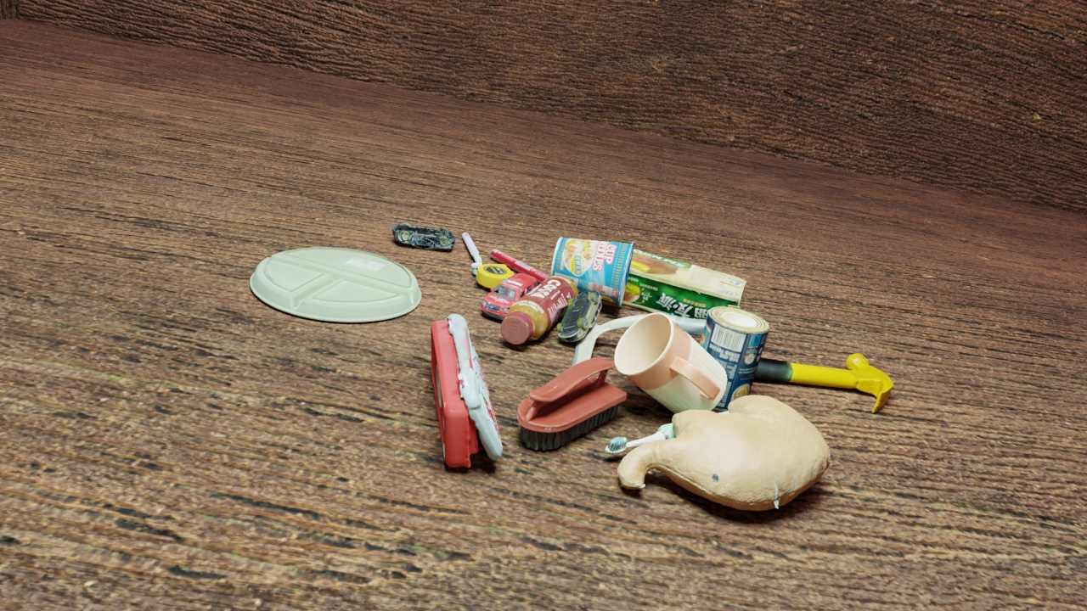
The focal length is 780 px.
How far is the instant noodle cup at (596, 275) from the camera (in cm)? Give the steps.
Opposite edges: (552, 260), (628, 274)
True span ≈ 11.3 cm
Span in pixels = √((628 − 552)² + (274 − 260)²) = 77 px
Depth = focal length × true span ÷ span in pixels = 780 × 11.3 ÷ 77 = 114.5 cm
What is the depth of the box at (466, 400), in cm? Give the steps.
Opposite edges: (434, 321), (469, 467)
True span ≈ 15.4 cm
Span in pixels = √((469 − 434)² + (467 − 321)²) = 150 px
Depth = focal length × true span ÷ span in pixels = 780 × 15.4 ÷ 150 = 80.1 cm
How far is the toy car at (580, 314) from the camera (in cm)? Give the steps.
Opposite edges: (592, 291), (568, 343)
True span ≈ 7.7 cm
Span in pixels = √((592 − 568)² + (343 − 291)²) = 57 px
Depth = focal length × true span ÷ span in pixels = 780 × 7.7 ÷ 57 = 105.4 cm
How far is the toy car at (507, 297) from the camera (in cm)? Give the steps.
Opposite edges: (527, 274), (486, 315)
True span ≈ 8.3 cm
Span in pixels = √((527 − 486)² + (315 − 274)²) = 58 px
Depth = focal length × true span ÷ span in pixels = 780 × 8.3 ÷ 58 = 111.6 cm
